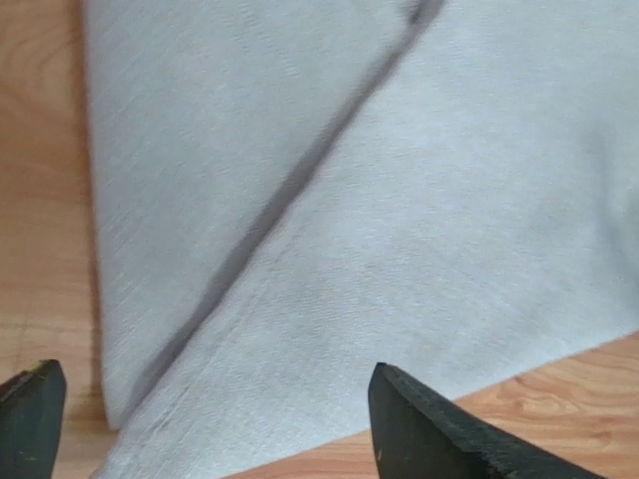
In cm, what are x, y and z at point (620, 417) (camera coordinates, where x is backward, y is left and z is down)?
(-35.3, -15.2, 9.2)

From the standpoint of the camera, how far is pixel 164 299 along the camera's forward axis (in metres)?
0.191

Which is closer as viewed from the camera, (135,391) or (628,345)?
(135,391)

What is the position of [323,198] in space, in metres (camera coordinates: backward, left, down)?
(-0.213, 0.000, -0.013)

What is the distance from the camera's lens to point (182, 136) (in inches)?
7.14

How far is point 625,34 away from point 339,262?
0.140 metres

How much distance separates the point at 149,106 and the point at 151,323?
0.209 feet

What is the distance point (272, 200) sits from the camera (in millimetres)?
205

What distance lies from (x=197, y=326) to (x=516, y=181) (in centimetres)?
12.9

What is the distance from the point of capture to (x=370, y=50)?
21.0 centimetres

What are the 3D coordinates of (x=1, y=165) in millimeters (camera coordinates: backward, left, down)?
(-168, 86, -20)

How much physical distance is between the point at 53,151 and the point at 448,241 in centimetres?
13.8

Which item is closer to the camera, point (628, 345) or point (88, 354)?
point (88, 354)

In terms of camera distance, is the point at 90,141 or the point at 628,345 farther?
the point at 628,345

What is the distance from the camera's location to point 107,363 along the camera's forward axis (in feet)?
0.625

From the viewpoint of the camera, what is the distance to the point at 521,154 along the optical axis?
0.251m

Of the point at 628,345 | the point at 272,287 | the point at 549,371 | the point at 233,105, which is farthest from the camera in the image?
the point at 628,345

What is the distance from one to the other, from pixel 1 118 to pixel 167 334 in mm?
78

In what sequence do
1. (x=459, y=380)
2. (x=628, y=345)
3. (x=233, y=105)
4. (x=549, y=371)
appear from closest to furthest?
(x=233, y=105), (x=459, y=380), (x=549, y=371), (x=628, y=345)

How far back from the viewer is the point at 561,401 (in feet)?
1.069

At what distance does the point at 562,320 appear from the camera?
10.34 inches

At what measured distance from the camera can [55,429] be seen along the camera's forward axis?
131mm

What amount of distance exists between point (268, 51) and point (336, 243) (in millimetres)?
65
